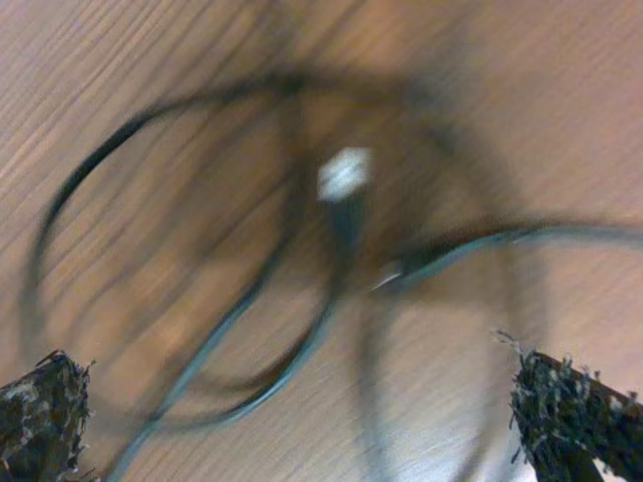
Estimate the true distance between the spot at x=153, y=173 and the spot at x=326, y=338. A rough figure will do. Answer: 4 inches.
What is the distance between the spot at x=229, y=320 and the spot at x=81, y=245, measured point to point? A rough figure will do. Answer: 3 inches.
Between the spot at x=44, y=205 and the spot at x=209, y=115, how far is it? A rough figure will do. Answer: 3 inches.
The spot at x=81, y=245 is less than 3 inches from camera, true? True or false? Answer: False.
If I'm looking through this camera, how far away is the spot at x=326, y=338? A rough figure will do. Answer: 7 inches.
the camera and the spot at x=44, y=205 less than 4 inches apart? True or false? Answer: False.
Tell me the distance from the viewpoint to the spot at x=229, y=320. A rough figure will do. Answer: 7 inches.
